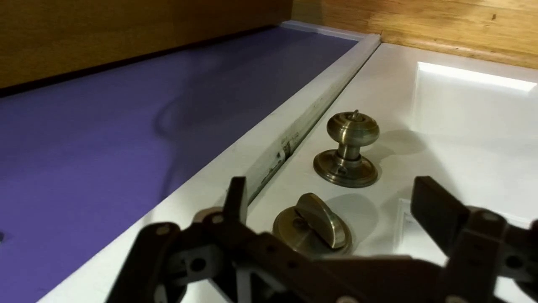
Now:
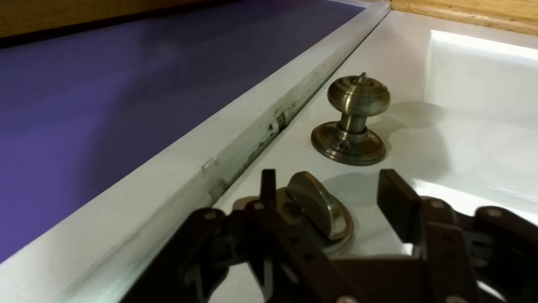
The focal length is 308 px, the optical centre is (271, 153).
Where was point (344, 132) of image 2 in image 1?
[342, 159]
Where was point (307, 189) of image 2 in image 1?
[313, 207]
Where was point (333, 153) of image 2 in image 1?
[333, 177]
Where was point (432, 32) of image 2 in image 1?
[419, 63]
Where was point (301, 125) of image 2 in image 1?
[304, 153]
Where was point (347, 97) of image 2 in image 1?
[343, 130]
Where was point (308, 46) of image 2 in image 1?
[307, 80]
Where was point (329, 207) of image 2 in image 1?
[332, 222]
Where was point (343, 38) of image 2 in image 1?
[338, 73]
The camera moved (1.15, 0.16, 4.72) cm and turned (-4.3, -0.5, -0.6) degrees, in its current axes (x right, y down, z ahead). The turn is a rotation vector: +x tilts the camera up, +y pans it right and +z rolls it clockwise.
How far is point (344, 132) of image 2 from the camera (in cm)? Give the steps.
Same point in image 1: (342, 159)
Lens distortion: small
Without the rotation = (342, 159) rotated by (4.3, 0.5, 0.6) degrees = (345, 137)
Disparity in y = 137 − 132 = 5 px, too small to triangulate
Estimated depth ≈ 26.7 cm
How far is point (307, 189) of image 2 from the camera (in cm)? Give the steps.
Same point in image 1: (313, 207)
Lens distortion: small
Without the rotation = (313, 207) rotated by (4.3, 0.5, 0.6) degrees = (315, 184)
Disparity in x = 315 − 307 = 8 px, too small to triangulate
Estimated depth ≈ 19.4 cm
